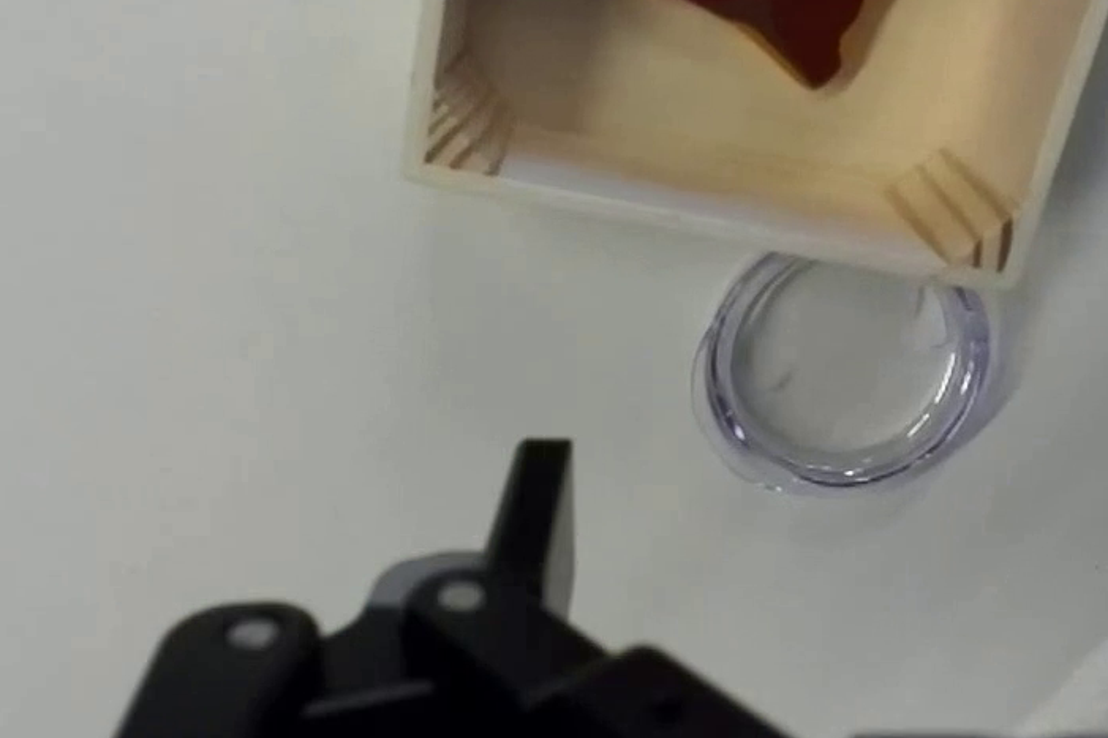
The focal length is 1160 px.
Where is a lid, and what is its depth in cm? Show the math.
Location: (852, 356)
Endpoints: (698, 358), (995, 410)
Apparent span = √((995 - 698)² + (410 - 358)²) = 302 px
Physical span ≈ 8.7 cm
Distance = focal length × physical span / apparent span = 1160 × 8.7 / 302 = 33.4 cm
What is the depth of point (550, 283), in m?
0.307
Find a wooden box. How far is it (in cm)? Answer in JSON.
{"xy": [607, 106], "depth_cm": 28.9}
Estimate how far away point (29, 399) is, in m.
0.310
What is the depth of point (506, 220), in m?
0.300
